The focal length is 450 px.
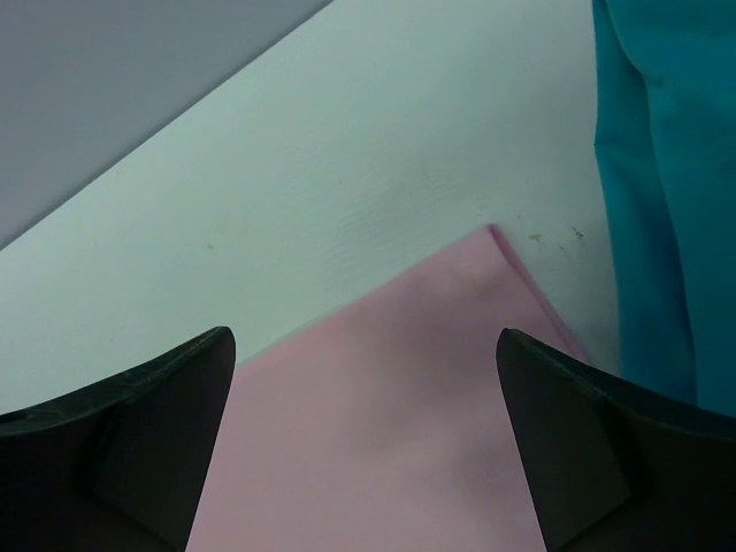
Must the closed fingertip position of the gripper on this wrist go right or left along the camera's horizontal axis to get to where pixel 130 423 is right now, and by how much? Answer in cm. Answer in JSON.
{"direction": "left", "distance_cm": 4.2}

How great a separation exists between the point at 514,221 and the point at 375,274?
2.72 inches

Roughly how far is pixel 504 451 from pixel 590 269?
84mm

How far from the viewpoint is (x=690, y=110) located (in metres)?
0.14

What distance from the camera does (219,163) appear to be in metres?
0.27

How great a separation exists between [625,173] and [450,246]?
7.5cm

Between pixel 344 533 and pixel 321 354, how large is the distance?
8.5 centimetres

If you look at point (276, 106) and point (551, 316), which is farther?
point (276, 106)

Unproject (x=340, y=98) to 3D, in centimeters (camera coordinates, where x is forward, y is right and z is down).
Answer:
(23.9, -1.3, -9.3)

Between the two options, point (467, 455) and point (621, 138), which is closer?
point (621, 138)

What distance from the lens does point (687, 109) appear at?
0.14 m

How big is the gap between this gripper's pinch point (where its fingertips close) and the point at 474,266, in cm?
7.8

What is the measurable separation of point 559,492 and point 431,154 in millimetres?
158

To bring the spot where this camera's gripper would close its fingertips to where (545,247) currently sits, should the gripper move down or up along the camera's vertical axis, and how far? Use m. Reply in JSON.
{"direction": "up", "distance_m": 0.030}

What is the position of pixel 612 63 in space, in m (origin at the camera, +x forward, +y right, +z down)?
(0.152, 0.084, -0.072)

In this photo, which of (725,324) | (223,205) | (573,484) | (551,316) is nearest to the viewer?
(573,484)

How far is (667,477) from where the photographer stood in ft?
0.20

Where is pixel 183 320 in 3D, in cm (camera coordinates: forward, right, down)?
(26.8, -10.8, 2.7)

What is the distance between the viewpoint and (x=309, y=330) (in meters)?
0.23

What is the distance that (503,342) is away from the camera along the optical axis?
142 mm

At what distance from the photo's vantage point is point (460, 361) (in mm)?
201

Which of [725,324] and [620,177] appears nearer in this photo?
[725,324]

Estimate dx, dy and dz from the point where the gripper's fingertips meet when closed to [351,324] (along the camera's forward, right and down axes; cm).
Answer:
(7.5, -0.4, 0.6)

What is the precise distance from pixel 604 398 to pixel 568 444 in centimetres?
1.6

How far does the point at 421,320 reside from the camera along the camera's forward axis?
0.690 ft

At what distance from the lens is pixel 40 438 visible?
6.3 cm

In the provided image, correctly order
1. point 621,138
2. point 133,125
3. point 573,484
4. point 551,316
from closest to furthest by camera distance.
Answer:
point 573,484 < point 621,138 < point 551,316 < point 133,125
